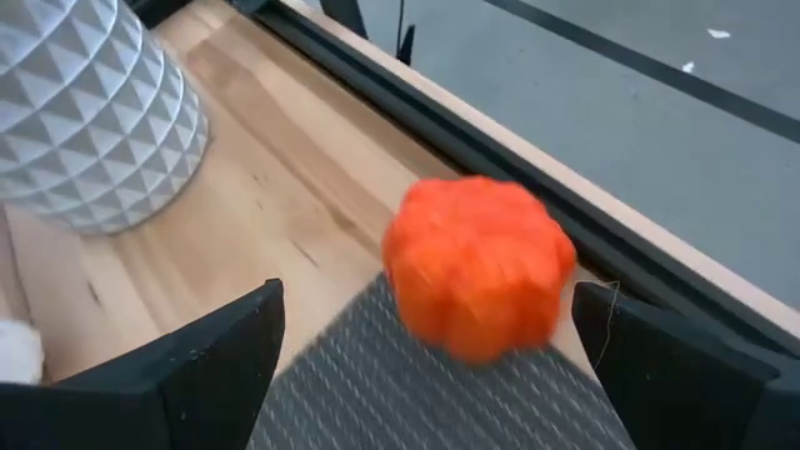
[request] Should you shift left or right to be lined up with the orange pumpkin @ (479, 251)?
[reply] Right.
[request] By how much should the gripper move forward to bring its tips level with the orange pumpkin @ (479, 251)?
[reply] Looks like 3.4 cm.
